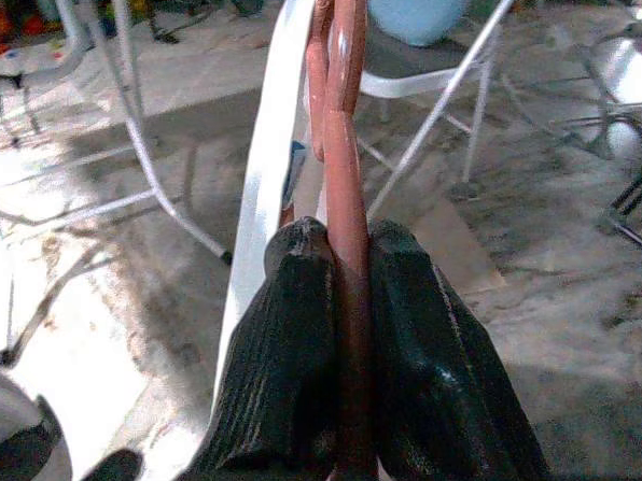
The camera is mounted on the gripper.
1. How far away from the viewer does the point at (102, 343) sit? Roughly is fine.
about 87 cm
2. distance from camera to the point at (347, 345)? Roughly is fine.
about 7 cm
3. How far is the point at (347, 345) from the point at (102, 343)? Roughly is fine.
about 93 cm
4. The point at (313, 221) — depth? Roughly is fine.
about 9 cm
